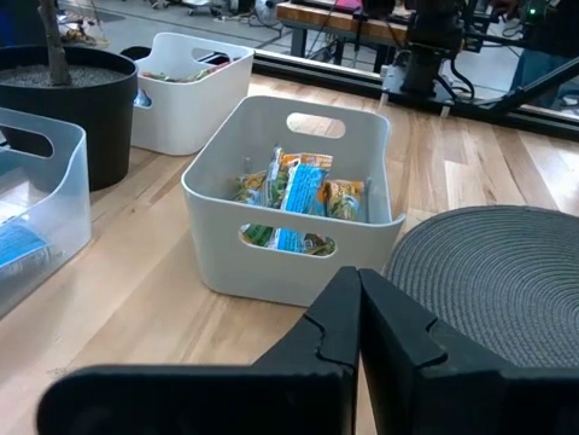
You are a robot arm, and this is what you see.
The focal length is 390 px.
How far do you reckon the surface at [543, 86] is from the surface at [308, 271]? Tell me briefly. Roughly 62.7 centimeters in a straight line.
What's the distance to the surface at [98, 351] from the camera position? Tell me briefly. About 24.4 centimeters from the camera.
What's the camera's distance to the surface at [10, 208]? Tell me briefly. Looks like 34.3 centimeters.
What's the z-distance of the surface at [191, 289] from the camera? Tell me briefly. Around 29.2 centimeters.
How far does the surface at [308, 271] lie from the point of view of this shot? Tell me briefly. Depth: 26.3 centimeters.
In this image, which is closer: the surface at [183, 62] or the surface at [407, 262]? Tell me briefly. The surface at [407, 262] is nearer the lens.
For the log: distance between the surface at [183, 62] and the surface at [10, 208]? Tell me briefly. Looks like 32.4 centimeters.
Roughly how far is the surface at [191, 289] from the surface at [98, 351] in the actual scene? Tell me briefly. They're about 7.0 centimeters apart.
